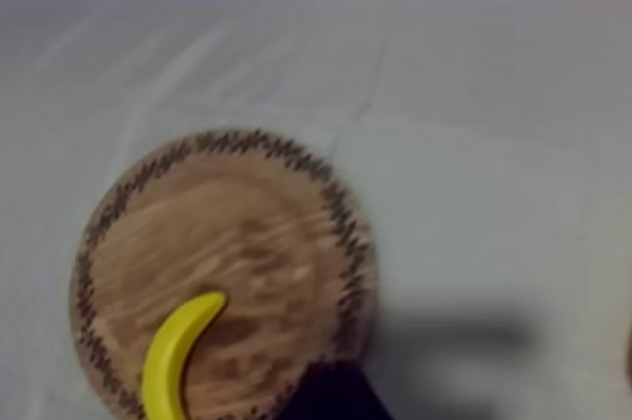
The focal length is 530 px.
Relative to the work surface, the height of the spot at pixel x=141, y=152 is 0.0 cm.
